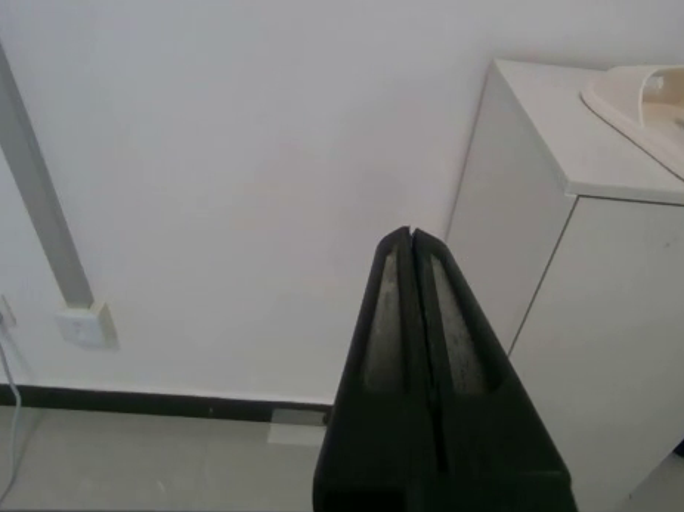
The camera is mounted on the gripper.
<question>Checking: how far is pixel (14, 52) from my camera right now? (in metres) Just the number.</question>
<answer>0.465</answer>
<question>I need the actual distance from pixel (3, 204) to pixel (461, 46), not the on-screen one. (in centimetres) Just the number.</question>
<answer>53.1</answer>
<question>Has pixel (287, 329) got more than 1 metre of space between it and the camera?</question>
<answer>No.</answer>
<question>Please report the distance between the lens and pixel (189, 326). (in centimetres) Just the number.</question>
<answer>68.8</answer>
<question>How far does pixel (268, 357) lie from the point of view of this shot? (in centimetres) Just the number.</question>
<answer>72.4</answer>
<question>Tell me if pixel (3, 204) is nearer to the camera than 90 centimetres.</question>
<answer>Yes.</answer>
